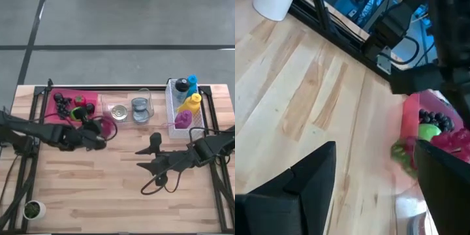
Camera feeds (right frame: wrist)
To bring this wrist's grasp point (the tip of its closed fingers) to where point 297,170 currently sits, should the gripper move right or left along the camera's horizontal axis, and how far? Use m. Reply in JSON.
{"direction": "left", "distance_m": 0.033}

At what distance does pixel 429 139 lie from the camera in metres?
0.47

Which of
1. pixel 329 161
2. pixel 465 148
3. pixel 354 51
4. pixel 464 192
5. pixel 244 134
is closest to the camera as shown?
pixel 464 192

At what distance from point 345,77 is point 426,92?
24.8cm

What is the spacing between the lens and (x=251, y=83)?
37.2 centimetres

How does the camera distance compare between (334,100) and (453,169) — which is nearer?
(453,169)

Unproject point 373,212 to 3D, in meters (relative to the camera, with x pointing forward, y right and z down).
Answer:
(0.374, 0.037, 0.167)

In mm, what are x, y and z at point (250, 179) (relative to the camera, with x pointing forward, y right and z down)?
(292, -138, 85)

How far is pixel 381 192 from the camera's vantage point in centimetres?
40.9

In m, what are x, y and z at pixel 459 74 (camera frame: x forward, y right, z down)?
(0.243, 0.125, -0.051)

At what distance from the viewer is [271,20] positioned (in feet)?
1.61

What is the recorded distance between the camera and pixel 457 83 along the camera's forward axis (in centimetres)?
24.6

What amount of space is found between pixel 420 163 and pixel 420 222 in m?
0.34

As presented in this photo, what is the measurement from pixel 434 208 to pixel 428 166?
0.02 metres

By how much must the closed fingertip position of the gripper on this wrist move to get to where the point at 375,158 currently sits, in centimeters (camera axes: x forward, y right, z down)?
(33.8, 3.5, 6.9)

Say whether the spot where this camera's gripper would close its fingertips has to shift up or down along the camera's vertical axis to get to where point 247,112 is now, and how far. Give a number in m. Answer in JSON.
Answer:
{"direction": "up", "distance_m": 0.025}

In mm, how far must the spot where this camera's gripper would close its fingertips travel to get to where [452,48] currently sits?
193

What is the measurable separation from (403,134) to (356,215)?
240 millimetres

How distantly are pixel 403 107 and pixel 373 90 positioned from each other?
0.10m

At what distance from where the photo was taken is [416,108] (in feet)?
1.73

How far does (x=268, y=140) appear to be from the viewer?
33.6cm

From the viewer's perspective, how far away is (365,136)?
0.46m

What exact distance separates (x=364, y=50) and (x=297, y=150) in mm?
367

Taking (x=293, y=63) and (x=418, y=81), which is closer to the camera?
(x=418, y=81)

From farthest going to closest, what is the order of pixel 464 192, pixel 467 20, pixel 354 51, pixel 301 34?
pixel 354 51 > pixel 301 34 > pixel 467 20 > pixel 464 192

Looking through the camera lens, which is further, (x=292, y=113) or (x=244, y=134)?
(x=292, y=113)

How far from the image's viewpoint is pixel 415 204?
0.44 m
